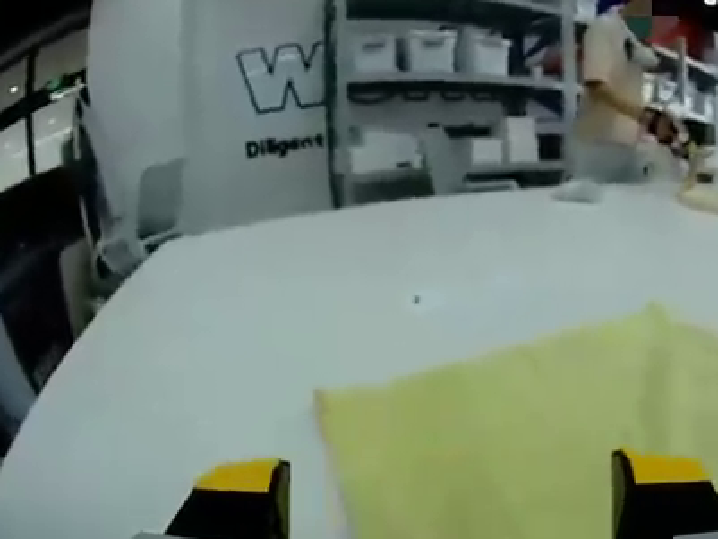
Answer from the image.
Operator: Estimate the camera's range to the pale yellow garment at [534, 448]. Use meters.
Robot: It's about 0.197 meters away.
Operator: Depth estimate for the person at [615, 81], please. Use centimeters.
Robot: Looks like 109.6 centimeters.
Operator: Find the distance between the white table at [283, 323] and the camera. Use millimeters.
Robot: Roughly 416 millimeters.
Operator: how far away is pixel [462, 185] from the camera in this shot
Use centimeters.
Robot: About 189.0 centimeters from the camera.
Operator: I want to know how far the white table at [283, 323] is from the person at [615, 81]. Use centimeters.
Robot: Just about 147.5 centimeters.
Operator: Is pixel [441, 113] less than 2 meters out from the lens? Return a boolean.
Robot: False
